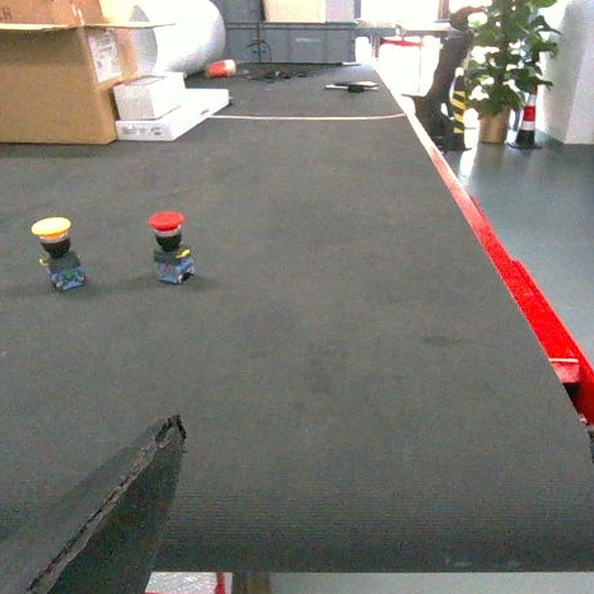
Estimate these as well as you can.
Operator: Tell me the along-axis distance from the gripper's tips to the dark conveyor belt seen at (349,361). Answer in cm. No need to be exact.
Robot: ~32 cm.
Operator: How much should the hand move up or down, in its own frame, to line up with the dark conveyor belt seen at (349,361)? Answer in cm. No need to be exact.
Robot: 21 cm down.
